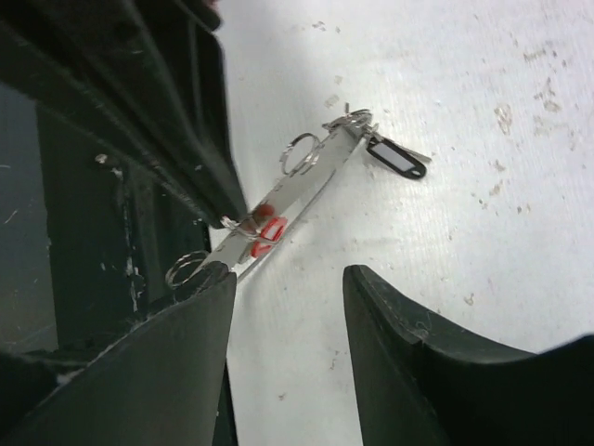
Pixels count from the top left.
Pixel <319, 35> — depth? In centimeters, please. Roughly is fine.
Depth: 31cm.
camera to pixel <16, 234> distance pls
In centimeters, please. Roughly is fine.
It's roughly 33cm from the lens.
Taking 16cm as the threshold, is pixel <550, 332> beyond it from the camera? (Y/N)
Y
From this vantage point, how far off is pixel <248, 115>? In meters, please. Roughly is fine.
Somewhere near 0.31m.
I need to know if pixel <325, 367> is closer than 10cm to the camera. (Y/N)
N
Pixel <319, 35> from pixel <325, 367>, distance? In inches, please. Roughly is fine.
Straight line: 10in.
